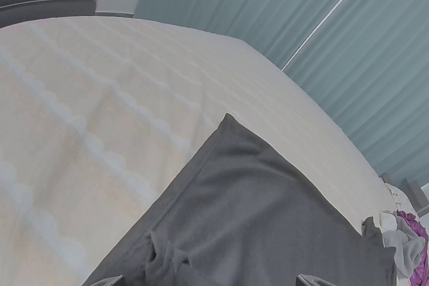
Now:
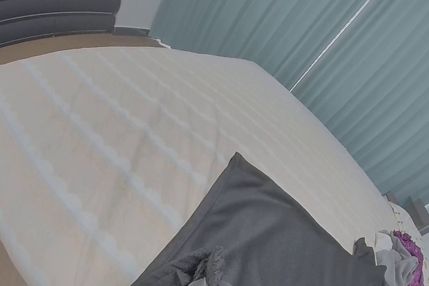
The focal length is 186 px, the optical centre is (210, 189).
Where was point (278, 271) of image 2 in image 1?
[289, 258]
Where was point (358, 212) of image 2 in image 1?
[360, 191]
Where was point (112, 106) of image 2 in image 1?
[74, 65]
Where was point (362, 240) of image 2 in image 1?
[370, 219]
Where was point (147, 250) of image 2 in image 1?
[102, 236]
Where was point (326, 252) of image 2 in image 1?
[337, 233]
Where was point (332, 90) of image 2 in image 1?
[325, 69]
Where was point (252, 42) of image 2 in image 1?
[239, 21]
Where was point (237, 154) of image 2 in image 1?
[228, 115]
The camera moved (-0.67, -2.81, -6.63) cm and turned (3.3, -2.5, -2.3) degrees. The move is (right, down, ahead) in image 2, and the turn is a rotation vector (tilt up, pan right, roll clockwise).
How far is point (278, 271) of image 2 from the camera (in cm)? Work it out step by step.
Match in image 1: (289, 258)
Lens distortion: too large to triangulate
Depth ≈ 25.1 cm
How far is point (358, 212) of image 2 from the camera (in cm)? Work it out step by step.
Match in image 1: (360, 191)
Lens distortion: too large to triangulate
Depth ≈ 58.4 cm
